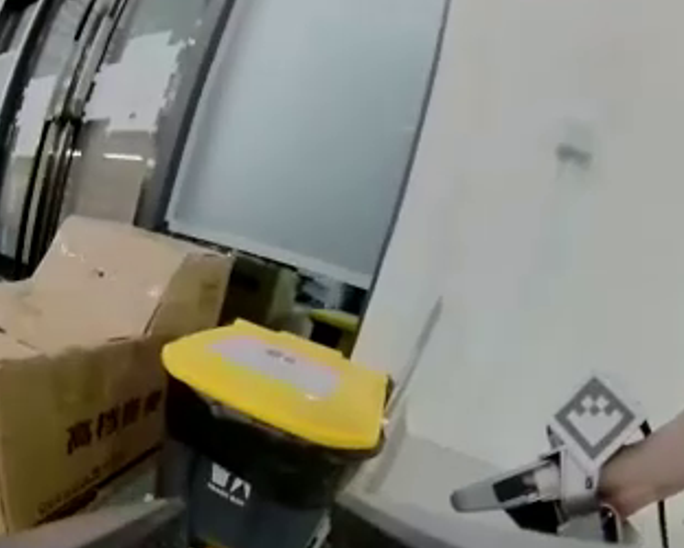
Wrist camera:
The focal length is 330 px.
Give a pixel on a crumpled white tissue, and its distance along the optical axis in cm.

crumpled white tissue not visible

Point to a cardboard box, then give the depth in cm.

(47, 375), 39 cm

